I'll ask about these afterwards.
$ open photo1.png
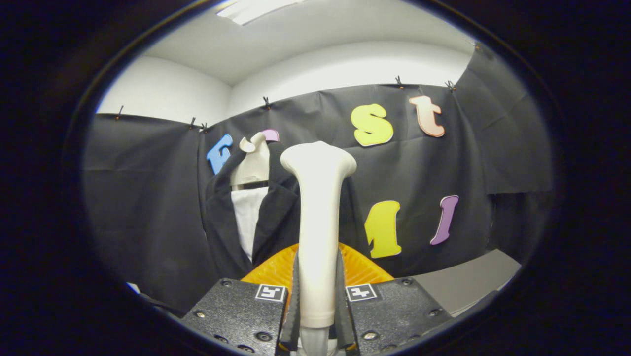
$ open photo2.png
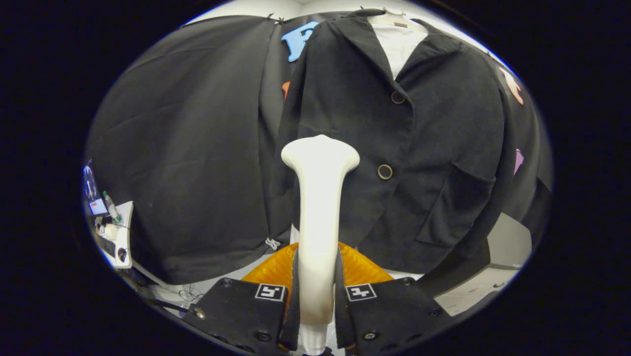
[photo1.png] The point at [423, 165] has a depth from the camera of 618mm.
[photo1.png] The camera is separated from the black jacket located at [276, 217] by 273mm.
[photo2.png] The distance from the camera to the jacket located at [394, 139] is 194mm.
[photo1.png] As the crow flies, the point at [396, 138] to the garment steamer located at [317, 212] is 710mm.
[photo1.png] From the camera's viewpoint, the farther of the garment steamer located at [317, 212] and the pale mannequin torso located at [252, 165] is the pale mannequin torso.
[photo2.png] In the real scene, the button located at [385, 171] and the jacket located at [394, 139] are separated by 55mm, point to point.
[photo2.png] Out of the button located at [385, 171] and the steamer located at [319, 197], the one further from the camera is the button.
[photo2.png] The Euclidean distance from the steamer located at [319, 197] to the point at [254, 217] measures 1064mm.
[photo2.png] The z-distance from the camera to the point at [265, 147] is 878mm.
